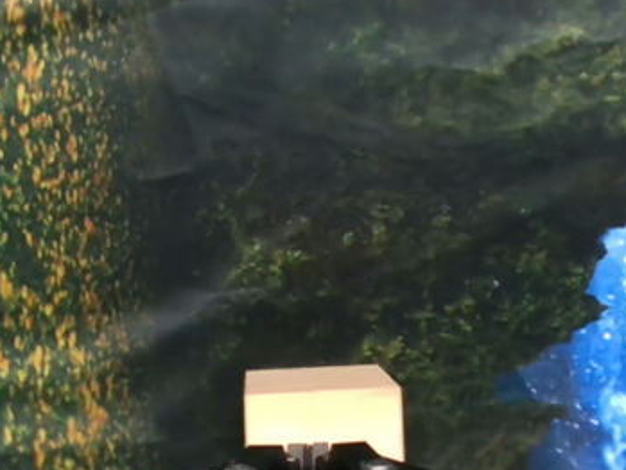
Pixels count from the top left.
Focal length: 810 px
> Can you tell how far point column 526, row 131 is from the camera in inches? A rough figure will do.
15 inches
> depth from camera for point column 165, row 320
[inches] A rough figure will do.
14 inches
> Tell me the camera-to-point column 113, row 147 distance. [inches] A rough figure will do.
14 inches
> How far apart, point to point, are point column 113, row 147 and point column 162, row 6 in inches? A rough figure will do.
3 inches
